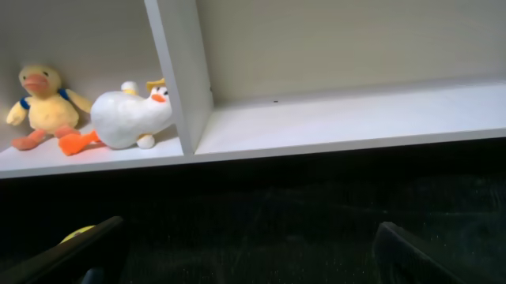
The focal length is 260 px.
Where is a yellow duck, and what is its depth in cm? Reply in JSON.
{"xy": [53, 117], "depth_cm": 39.9}
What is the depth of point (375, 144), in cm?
30.0
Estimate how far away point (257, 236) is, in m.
0.31
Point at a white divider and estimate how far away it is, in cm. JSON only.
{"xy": [172, 14], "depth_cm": 27.9}
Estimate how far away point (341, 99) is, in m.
0.42
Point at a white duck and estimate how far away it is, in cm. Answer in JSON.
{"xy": [130, 117], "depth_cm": 31.8}
